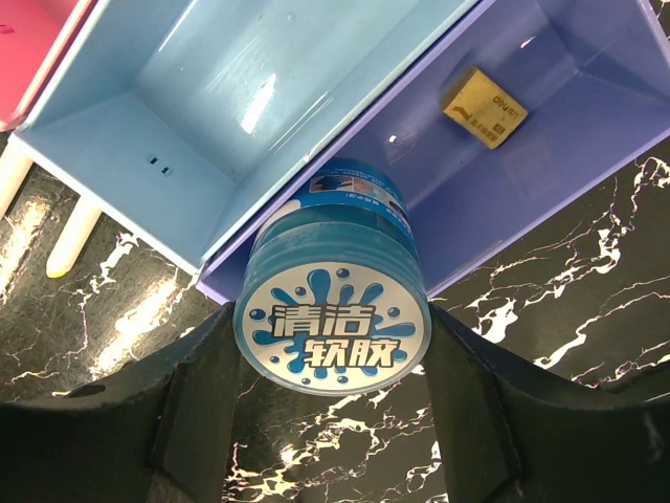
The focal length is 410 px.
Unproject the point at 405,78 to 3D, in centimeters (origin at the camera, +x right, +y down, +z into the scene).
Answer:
(2.0, -5.3, 12.2)

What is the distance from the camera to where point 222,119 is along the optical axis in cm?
19.7

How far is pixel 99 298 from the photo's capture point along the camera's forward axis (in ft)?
0.875

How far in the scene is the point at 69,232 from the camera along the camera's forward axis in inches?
9.24

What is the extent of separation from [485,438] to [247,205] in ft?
0.358

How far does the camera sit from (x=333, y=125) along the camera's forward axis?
13.3 cm

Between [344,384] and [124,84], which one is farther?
[124,84]

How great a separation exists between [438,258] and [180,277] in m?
0.163

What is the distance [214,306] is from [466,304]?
0.163 m

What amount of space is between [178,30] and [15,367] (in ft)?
0.926

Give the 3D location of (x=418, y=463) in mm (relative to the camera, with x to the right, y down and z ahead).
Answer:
(69, 181, 354)

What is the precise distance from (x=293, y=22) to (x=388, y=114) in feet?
0.190

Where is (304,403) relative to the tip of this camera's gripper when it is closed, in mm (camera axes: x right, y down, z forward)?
(-25, 95, 167)

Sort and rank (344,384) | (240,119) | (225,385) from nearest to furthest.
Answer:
(225,385) < (344,384) < (240,119)

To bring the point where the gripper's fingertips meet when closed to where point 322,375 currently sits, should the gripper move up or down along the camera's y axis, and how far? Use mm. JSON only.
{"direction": "down", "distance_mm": 20}

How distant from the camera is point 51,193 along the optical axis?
22.8 centimetres

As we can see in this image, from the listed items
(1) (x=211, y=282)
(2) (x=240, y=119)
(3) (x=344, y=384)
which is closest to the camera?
(3) (x=344, y=384)

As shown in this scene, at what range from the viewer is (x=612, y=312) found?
0.260 meters

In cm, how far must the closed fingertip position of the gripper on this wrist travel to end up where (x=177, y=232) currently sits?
6.7

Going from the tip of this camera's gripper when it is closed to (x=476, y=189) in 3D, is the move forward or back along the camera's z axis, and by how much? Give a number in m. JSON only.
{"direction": "forward", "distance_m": 0.035}

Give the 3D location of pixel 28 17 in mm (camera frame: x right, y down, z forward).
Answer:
(-124, -95, 163)

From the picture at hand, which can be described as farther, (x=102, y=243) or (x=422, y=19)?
(x=102, y=243)

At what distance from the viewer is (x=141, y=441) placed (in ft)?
0.221

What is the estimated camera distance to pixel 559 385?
0.073m

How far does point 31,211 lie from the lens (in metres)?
0.234

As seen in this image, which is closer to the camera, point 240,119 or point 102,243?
point 240,119

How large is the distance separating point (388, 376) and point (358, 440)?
0.235 m
